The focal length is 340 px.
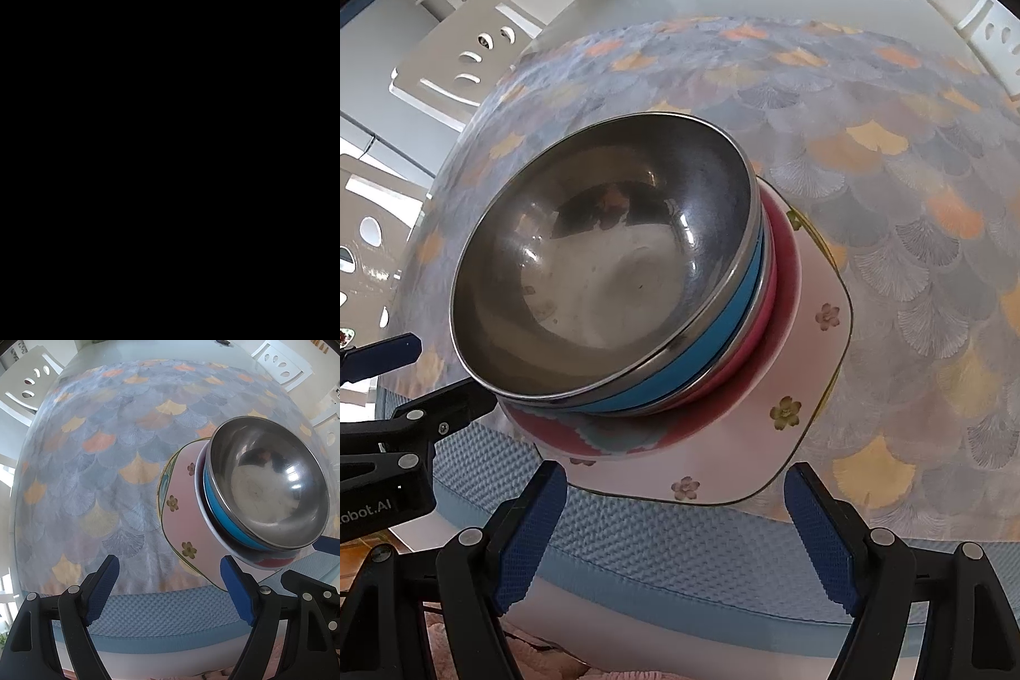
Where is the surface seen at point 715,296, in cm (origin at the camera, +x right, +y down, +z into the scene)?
(0.9, -1.0, 8.2)

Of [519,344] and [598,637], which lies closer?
[519,344]

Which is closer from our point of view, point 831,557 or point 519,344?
point 831,557

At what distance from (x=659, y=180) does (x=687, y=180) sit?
1.4 cm

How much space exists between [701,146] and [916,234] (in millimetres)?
185

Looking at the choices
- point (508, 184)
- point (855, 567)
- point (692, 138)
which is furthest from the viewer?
point (508, 184)

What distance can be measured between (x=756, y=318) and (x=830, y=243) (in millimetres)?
135

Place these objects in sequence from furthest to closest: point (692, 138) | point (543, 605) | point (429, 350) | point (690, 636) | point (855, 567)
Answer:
point (429, 350) > point (543, 605) > point (690, 636) > point (692, 138) > point (855, 567)

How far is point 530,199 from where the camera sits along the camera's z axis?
0.440ft

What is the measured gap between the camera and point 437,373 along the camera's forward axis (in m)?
0.265

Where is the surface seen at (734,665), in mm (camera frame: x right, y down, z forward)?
(42, 225, 157)

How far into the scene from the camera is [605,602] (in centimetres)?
18.9

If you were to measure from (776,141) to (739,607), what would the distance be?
1.116ft

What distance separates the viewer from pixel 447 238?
0.306m

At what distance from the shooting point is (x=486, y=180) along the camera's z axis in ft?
1.020

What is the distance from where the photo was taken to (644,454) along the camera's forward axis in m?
0.111

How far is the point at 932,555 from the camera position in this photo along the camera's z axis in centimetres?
6.1

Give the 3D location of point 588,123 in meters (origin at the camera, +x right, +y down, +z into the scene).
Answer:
(-0.090, -0.223, 0.291)

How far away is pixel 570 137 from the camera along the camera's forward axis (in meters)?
0.127

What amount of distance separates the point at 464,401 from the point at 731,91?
0.327m

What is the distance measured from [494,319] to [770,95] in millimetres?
297

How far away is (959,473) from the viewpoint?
15.5 cm

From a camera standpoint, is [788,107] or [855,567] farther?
[788,107]
